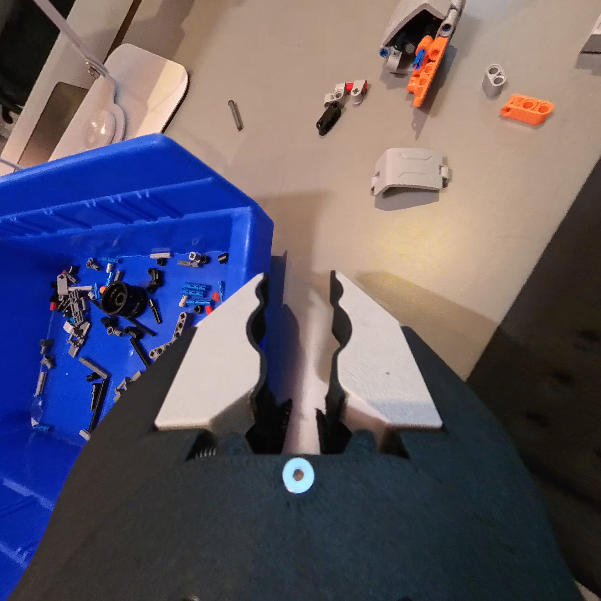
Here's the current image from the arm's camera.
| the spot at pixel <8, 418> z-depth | 0.250 m |
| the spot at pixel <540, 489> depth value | 0.109 m |
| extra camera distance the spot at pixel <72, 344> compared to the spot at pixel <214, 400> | 0.187 m |
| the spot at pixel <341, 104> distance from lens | 0.193 m |
